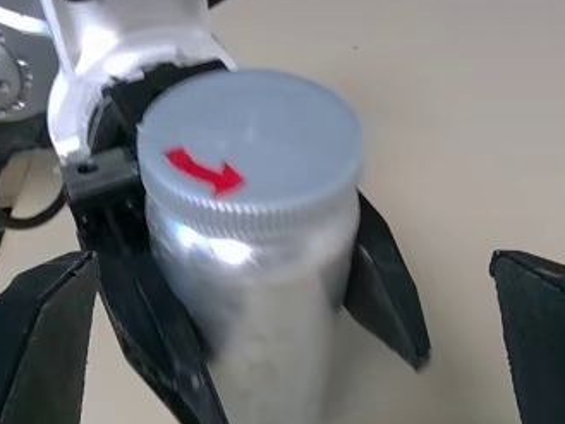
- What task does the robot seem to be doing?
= Probably turning the lid of a container
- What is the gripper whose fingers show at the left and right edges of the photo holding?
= Nothing
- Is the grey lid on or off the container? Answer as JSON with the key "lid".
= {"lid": "on"}
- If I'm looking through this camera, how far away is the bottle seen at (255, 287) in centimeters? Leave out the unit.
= 15.3
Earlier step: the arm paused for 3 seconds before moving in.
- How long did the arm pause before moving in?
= 3 seconds
